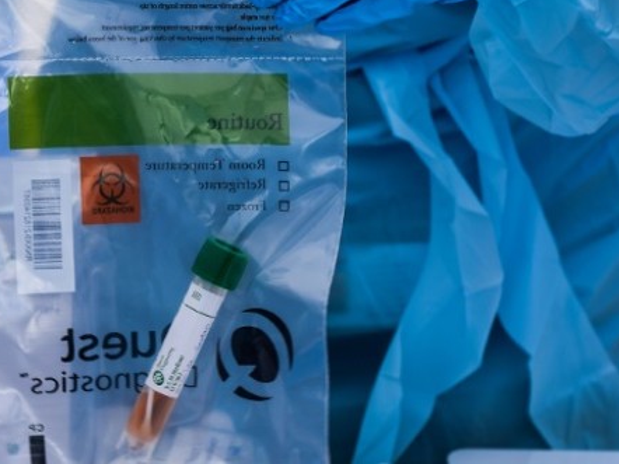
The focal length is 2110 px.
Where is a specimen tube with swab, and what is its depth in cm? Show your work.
Position in the image: (184, 338)
Opposite edges: (133, 447), (228, 243)
Span in pixels = √((228 − 133)² + (447 − 243)²) = 225 px
Physical span ≈ 9.3 cm
Depth = focal length × physical span ÷ span in pixels = 2110 × 9.3 ÷ 225 = 87.2 cm
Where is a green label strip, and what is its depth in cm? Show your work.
Position in the image: (147, 110)
Opposite edges: (10, 112), (287, 110)
Span in pixels = √((287 − 10)² + (112 − 110)²) = 277 px
Physical span ≈ 11.6 cm
Depth = focal length × physical span ÷ span in pixels = 2110 × 11.6 ÷ 277 = 88.4 cm
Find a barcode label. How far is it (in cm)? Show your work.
Position in the image: (44, 226)
Opposite edges: (41, 161), (45, 292)
Span in pixels = √((45 − 41)² + (292 − 161)²) = 131 px
Physical span ≈ 5.4 cm
Depth = focal length × physical span ÷ span in pixels = 2110 × 5.4 ÷ 131 = 87.0 cm
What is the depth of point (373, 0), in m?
0.867
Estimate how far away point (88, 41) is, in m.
0.883
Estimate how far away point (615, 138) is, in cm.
99.7
